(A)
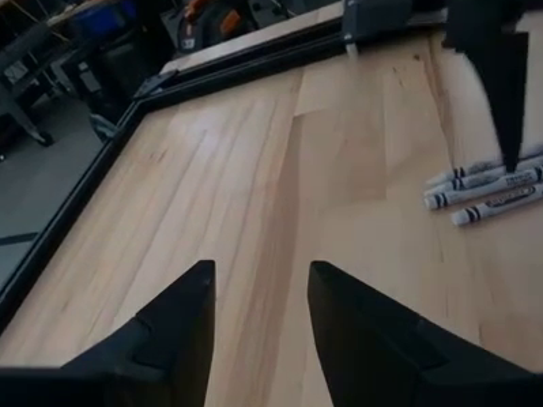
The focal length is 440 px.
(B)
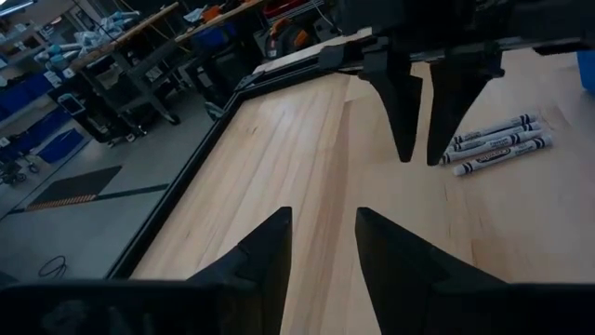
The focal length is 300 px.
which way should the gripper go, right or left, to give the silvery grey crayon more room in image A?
left
